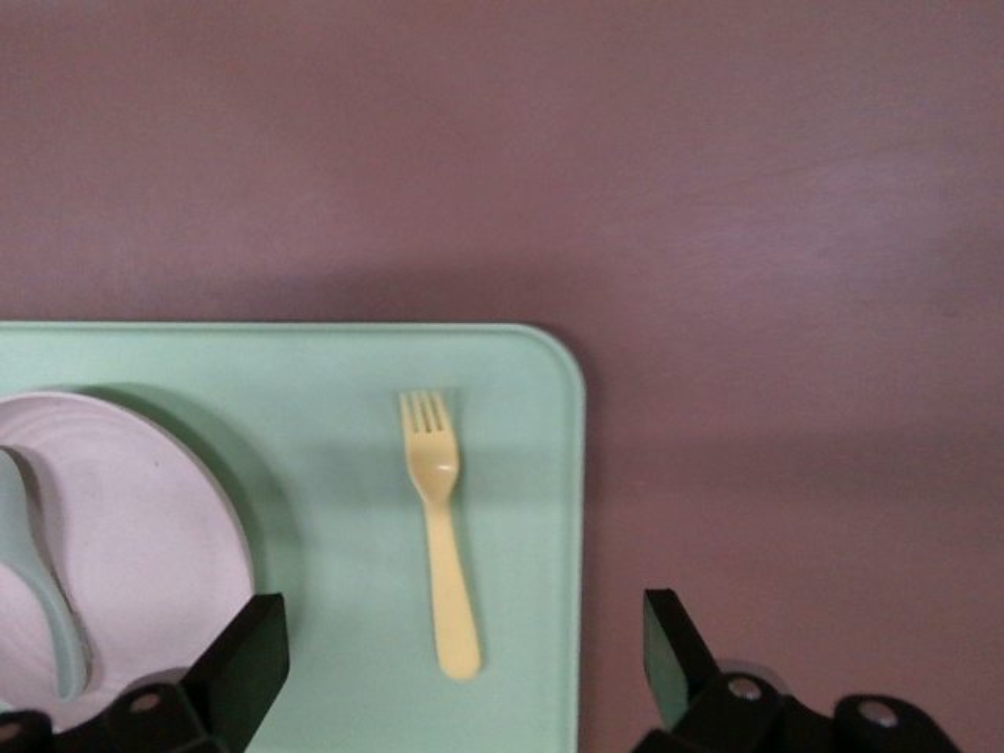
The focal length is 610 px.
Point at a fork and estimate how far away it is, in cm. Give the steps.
Location: (441, 526)
Opposite edges: (423, 391), (464, 680)
Size in the image = √((464 - 423)² + (680 - 391)²) = 292 px
True size ≈ 15.6 cm
Depth = focal length · true size / size in the image = 610 · 15.6 / 292 = 32.6 cm
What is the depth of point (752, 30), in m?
0.253
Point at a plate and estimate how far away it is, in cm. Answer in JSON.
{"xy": [126, 532], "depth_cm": 33.0}
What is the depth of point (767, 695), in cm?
10.1
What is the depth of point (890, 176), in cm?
25.6
